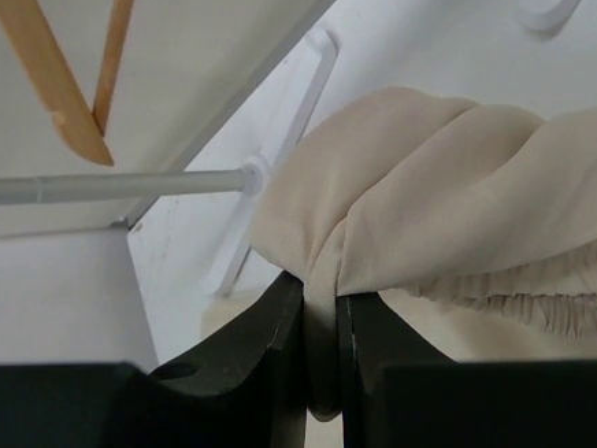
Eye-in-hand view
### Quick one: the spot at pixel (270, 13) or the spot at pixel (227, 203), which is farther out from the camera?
The spot at pixel (227, 203) is the more distant one.

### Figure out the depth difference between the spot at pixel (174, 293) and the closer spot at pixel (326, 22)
Looks like 305 mm.

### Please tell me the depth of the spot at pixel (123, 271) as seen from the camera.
1020 mm.

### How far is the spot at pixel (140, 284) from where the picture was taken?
Its depth is about 948 mm.

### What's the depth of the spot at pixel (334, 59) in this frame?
Estimated at 542 mm.

